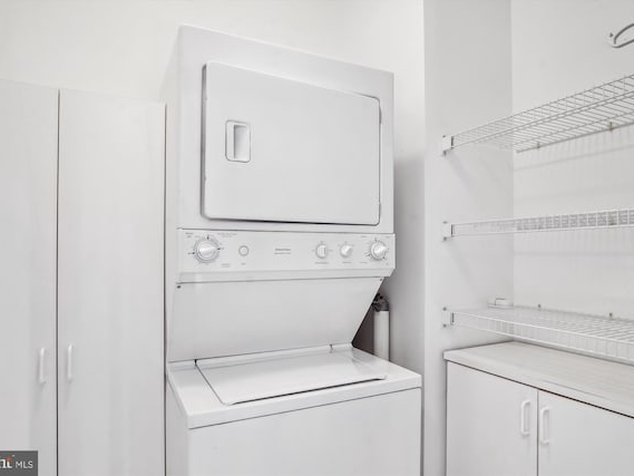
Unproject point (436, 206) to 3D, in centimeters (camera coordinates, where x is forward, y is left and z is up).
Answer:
(197, -57, 15)

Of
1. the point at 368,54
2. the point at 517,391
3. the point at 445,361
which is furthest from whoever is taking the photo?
the point at 368,54

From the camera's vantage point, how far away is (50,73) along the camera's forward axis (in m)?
1.95

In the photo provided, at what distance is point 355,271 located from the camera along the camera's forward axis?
1787 mm

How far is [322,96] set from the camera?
166cm

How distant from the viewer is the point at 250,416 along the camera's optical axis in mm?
1367

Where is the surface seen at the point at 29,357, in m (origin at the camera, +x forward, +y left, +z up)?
(1.54, 1.06, -0.44)

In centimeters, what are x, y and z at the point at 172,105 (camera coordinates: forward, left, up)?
(163, 57, 52)

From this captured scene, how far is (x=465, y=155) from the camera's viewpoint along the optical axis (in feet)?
6.81

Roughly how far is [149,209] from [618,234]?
1.99 meters

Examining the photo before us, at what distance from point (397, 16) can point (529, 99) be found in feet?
2.67

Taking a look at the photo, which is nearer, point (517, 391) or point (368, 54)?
point (517, 391)

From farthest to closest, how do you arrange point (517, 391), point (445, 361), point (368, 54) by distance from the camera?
point (368, 54), point (445, 361), point (517, 391)

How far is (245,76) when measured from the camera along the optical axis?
5.00 ft

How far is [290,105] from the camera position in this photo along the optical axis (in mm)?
1603

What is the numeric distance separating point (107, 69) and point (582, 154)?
7.55 feet

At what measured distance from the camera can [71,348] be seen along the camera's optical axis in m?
1.60

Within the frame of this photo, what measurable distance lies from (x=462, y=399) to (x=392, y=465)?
0.46 m

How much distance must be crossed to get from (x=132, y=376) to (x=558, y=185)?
211cm

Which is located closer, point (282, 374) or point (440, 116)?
point (282, 374)

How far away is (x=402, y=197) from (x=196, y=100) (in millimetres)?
1107

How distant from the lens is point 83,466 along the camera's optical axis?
1614 mm
